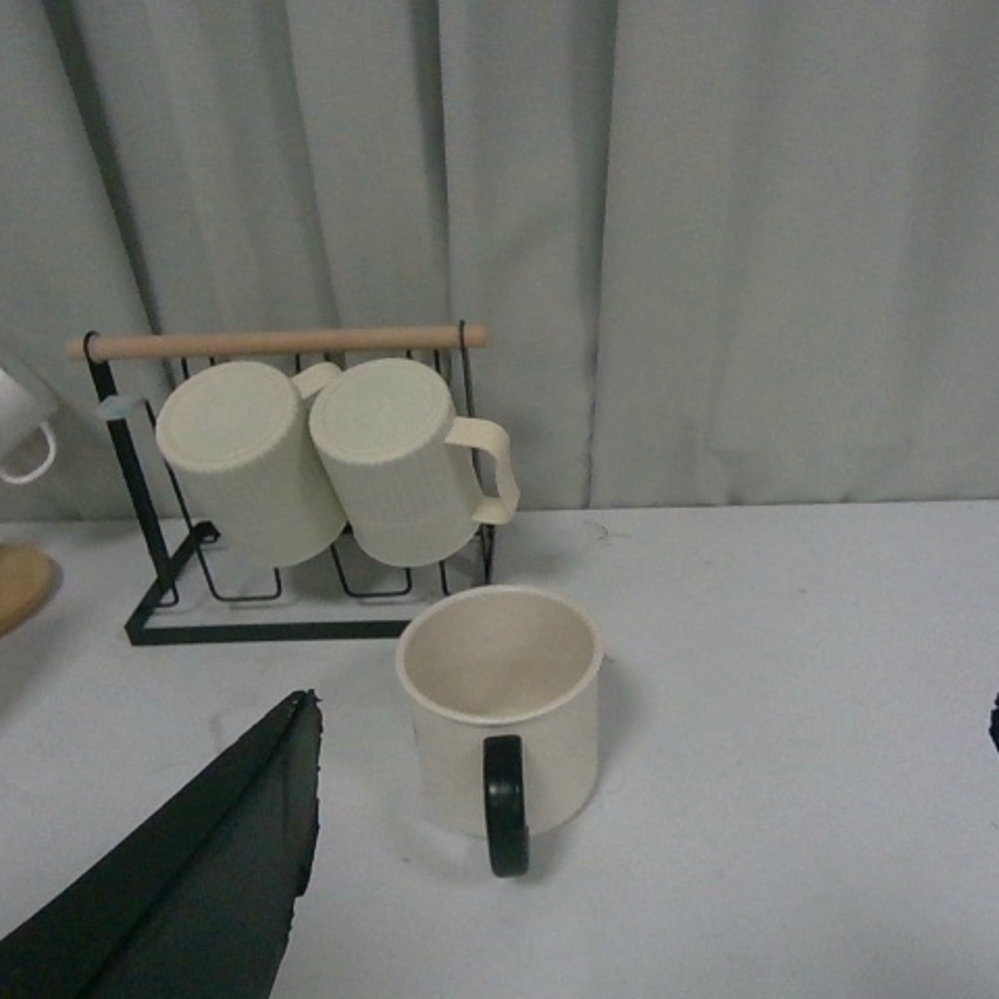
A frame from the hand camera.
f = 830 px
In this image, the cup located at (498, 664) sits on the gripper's left.
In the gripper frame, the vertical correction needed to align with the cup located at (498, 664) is 22.2 centimetres down.
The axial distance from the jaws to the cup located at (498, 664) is 26.4 centimetres.
